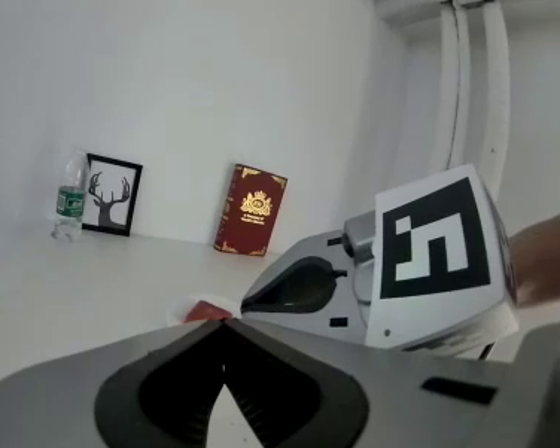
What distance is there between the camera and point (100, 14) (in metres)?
0.306

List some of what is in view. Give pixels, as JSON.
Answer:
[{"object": "meat", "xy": [210, 310]}]

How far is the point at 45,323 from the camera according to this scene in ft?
0.564

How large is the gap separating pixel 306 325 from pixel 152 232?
567mm

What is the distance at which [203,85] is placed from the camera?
533 mm

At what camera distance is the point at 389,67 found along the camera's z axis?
37.12 inches

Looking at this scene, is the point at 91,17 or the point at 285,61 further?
the point at 285,61

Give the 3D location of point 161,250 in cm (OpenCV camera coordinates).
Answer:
(-29.8, 7.5, 52.1)

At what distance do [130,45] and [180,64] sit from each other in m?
0.149

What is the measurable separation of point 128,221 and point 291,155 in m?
0.563

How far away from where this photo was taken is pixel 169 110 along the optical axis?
50.3 centimetres

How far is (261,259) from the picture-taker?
2.381 ft

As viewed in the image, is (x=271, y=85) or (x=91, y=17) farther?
(x=271, y=85)

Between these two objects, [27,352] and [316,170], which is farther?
[316,170]

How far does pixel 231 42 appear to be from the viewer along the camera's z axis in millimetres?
533

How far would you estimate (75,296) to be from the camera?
0.241m

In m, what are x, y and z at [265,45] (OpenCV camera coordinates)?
(-0.014, -0.563, 0.594)

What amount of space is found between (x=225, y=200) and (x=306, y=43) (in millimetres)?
624
